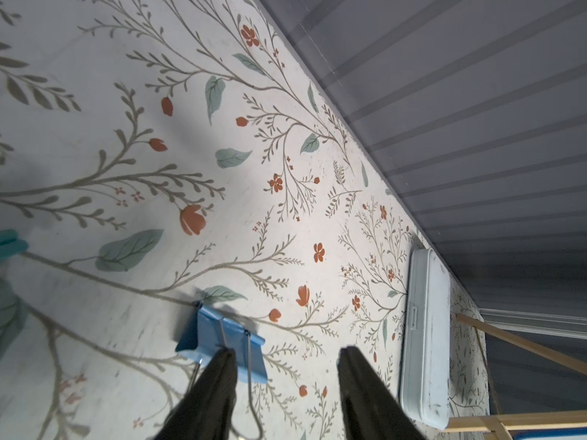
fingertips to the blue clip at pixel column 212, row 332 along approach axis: 0.029 m
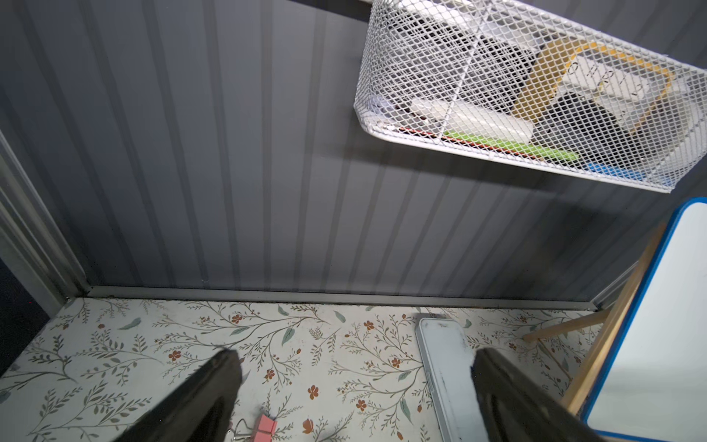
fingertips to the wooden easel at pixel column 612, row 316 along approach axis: 0.159 m
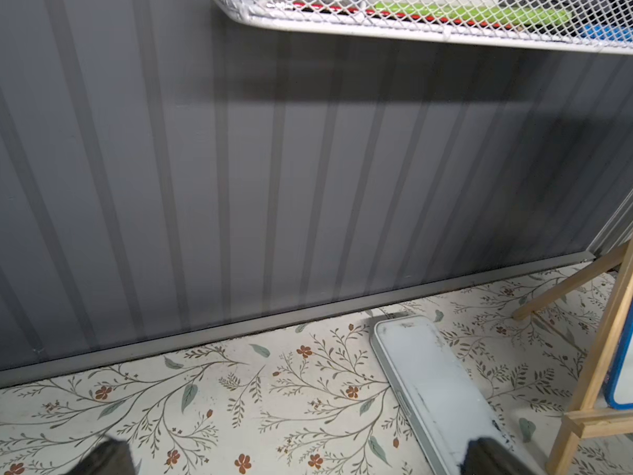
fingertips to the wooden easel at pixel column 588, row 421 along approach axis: 0.166 m
